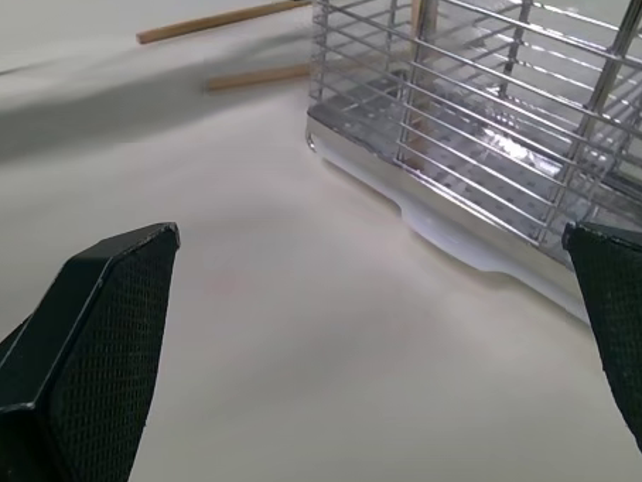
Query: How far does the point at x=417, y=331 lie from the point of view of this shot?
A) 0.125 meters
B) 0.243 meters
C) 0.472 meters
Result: B
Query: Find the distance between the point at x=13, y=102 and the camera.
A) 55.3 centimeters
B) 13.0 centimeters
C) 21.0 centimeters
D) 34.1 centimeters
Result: D
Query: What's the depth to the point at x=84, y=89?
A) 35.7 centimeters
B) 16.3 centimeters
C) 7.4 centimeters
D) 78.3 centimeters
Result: A
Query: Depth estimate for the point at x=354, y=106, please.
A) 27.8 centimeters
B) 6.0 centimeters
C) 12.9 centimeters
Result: A
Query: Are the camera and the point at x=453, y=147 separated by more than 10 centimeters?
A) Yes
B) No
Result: A
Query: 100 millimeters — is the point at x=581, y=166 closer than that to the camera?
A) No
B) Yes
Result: A
